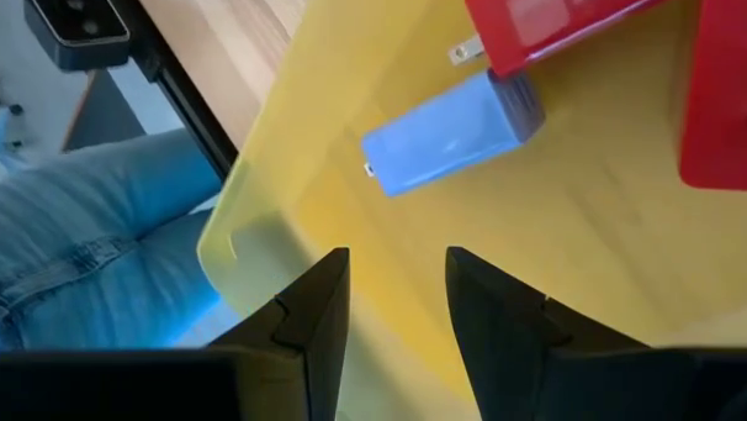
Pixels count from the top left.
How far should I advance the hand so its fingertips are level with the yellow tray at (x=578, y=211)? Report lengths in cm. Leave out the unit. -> 5.9
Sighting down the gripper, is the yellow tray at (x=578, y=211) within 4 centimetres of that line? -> Nope
